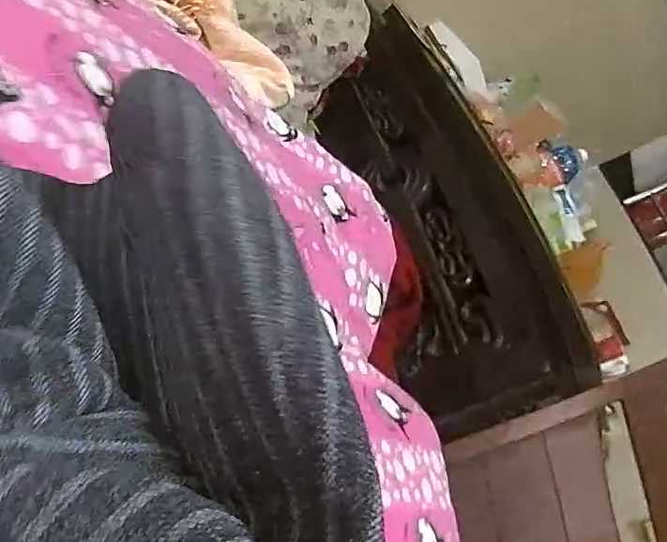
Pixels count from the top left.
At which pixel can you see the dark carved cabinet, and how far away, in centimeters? [454, 236], 105.1 cm
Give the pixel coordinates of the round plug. I can't answer that: there isn't a round plug in the photo.
